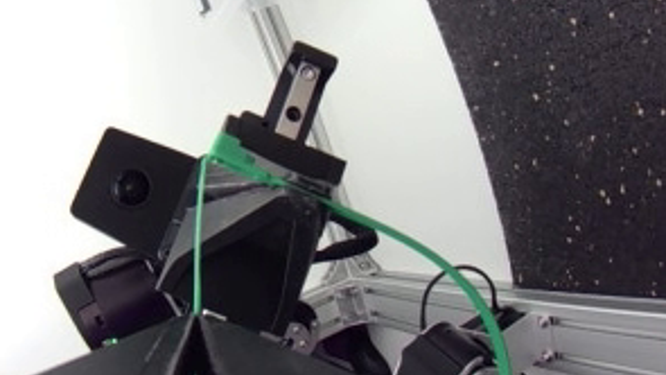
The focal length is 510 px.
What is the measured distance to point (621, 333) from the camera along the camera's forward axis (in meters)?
0.401

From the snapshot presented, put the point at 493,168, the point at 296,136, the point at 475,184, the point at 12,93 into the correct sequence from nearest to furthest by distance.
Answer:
the point at 296,136 → the point at 493,168 → the point at 475,184 → the point at 12,93

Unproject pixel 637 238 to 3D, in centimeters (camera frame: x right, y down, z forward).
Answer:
(27.2, 4.2, 39.2)

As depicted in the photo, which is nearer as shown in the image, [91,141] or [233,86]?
[91,141]

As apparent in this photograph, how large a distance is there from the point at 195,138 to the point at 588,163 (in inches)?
22.86

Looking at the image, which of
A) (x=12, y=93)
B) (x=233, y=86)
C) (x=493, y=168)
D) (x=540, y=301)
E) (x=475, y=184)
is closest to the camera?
(x=540, y=301)

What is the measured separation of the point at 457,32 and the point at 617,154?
0.207m

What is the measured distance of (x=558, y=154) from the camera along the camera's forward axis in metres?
0.449

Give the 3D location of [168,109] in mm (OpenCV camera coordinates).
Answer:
(-256, -124, 770)

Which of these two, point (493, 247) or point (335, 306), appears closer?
point (493, 247)

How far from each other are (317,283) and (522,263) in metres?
0.408

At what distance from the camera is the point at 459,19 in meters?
0.497

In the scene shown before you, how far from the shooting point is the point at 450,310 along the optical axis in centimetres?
63.4

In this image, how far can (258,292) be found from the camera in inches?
6.67

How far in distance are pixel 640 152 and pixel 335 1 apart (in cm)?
46.7

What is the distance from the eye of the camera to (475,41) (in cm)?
49.0

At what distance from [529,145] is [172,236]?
385 millimetres

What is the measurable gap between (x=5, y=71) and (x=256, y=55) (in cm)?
41.5

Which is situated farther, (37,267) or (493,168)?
(37,267)

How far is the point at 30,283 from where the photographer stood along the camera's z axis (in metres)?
0.652

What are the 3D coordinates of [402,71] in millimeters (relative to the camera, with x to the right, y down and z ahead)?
(91, -142, 627)

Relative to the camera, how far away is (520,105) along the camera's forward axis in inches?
18.50

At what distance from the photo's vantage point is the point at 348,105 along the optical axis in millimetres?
761
